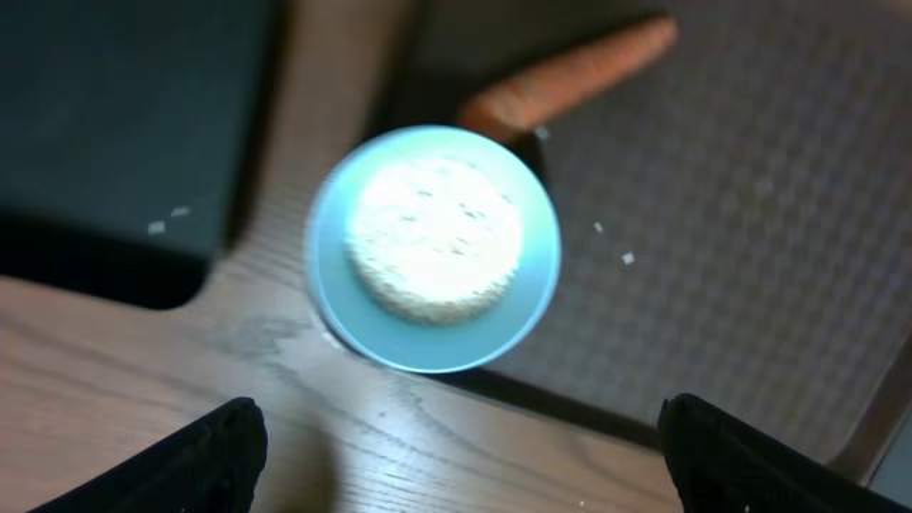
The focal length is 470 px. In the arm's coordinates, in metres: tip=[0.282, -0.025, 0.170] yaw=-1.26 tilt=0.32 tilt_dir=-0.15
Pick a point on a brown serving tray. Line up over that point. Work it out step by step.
Brown serving tray: at (727, 171)
Spot straight below the gripper: (415, 268)
Gap right in the image ≈ 0.191 m
Gap up in the image ≈ 0.055 m
Image right, in the arm's axes = (cos(yaw), sin(yaw)) = (cos(-1.26), sin(-1.26)) = (0.306, -0.952)
Image up, in the arm's axes = (-sin(yaw), cos(yaw)) = (0.952, 0.306)
Move = gap right * image right + gap up * image up = 0.191 * (0.306, -0.952) + 0.055 * (0.952, 0.306) = (0.111, -0.165) m
Target = tip + move = (0.282, -0.025) + (0.111, -0.165) = (0.393, -0.190) m
Distance to move = sqrt(0.111^2 + (-0.165)^2) = 0.199 m
Already lined up (within 0.02 m)? 0.199 >= 0.02, so no
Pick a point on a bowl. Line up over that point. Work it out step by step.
Bowl: at (419, 348)
Spot straight below the gripper: (415, 268)
Gap right in the image ≈ 0.002 m
Gap up in the image ≈ -0.040 m
Image right, in the arm's axes = (cos(yaw), sin(yaw)) = (cos(-1.26), sin(-1.26)) = (0.306, -0.952)
Image up, in the arm's axes = (-sin(yaw), cos(yaw)) = (0.952, 0.306)
Move = gap right * image right + gap up * image up = 0.002 * (0.306, -0.952) + (-0.040) * (0.952, 0.306) = (-0.037, -0.014) m
Target = tip + move = (0.282, -0.025) + (-0.037, -0.014) = (0.245, -0.039) m
Distance to move = sqrt((-0.037)^2 + (-0.014)^2) = 0.040 m
Already lined up (within 0.02 m)? 0.040 >= 0.02, so no
